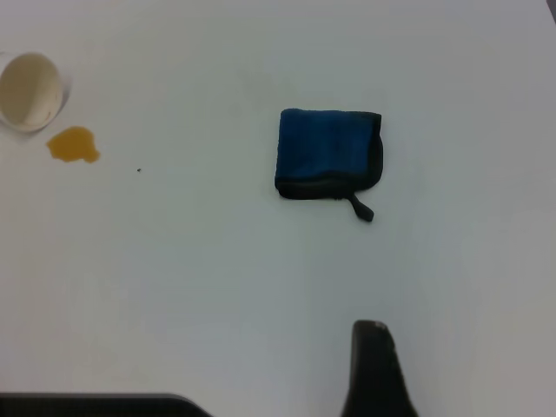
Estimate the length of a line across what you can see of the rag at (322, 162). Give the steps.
True span ≈ 11.3 cm
Endpoints: (277, 159), (382, 168)
Apparent span = √((382 - 277)² + (168 - 159)²) = 105 px
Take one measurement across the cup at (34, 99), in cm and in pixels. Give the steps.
True span ≈ 9.3 cm
Endpoints: (34, 52), (34, 131)
Apparent span = 131 - 52 = 79 px
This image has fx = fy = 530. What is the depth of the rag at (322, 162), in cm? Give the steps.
Distance = focal length · true span / apparent span = 530 · 11.3 / 105 = 57.0 cm
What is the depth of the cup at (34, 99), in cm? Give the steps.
Distance = focal length · true span / apparent span = 530 · 9.3 / 79 = 62.4 cm
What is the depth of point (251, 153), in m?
0.597
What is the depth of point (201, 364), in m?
0.476
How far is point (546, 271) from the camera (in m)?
0.507
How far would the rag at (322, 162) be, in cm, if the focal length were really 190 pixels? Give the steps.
Distance = focal length · true span / apparent span = 190 · 11.3 / 105 = 20.4 cm
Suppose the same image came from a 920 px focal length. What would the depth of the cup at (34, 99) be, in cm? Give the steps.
Distance = focal length · true span / apparent span = 920 · 9.3 / 79 = 108.3 cm
